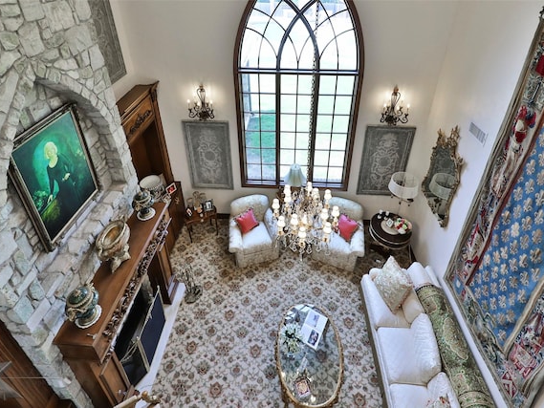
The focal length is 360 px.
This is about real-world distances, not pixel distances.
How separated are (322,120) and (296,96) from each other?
60 cm

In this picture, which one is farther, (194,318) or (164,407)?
(194,318)

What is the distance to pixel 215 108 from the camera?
5.93 meters

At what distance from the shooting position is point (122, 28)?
17.1 ft

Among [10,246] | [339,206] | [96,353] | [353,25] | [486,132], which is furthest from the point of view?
[339,206]

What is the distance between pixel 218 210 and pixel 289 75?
2963 millimetres

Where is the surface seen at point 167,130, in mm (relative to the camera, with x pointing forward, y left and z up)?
(6210, 1796, 1271)

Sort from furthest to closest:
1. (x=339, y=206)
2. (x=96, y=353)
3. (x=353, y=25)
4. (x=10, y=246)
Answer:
(x=339, y=206) > (x=353, y=25) > (x=96, y=353) > (x=10, y=246)

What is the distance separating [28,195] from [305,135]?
4.30m

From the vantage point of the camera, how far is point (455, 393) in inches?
149

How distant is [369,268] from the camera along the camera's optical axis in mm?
6132

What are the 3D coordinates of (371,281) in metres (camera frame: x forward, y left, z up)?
(5.26, -1.47, -1.14)

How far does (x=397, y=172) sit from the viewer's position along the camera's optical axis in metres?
6.26

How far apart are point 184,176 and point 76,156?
306cm

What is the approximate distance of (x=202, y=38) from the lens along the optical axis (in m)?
5.31

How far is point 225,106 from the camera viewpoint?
5.90 meters

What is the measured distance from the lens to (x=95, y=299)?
335 cm

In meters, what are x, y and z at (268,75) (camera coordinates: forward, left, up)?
(5.67, 0.06, 2.04)

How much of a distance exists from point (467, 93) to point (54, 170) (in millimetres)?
4778

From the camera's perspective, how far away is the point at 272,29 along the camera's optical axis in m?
5.36

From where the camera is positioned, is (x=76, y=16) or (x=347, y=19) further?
(x=347, y=19)

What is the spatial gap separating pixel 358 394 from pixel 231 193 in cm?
400
